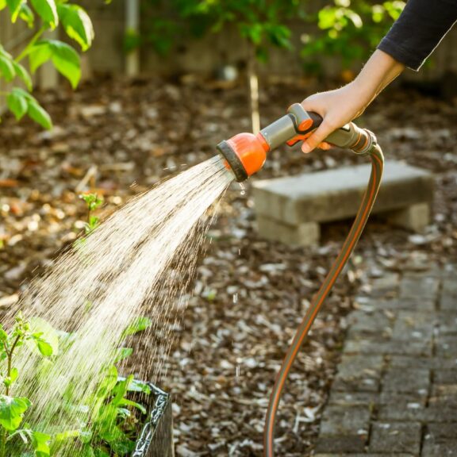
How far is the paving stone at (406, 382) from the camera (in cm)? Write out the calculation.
Opposite edges: (383, 379), (429, 381)
Physical span ≈ 17.7 cm
Apparent span = √((429 − 383)² + (381 − 379)²) = 46 px
Focal length ≈ 1000 px
Distance from the camera = focal length × physical span ÷ apparent span = 1000 × 17.7 ÷ 46 = 384.8 cm
